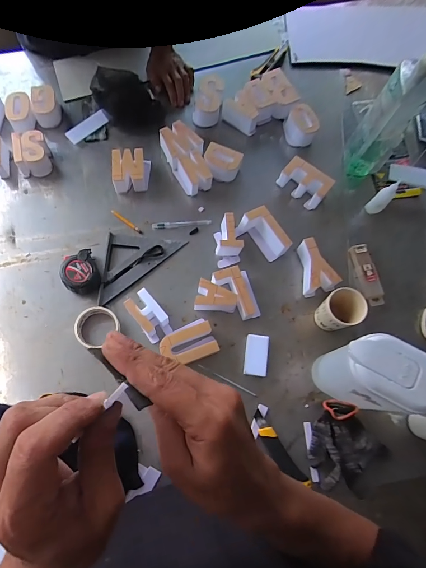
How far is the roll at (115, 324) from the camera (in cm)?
66.7
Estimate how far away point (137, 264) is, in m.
0.700
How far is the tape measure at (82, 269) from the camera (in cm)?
69.1
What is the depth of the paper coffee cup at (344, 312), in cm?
64.2
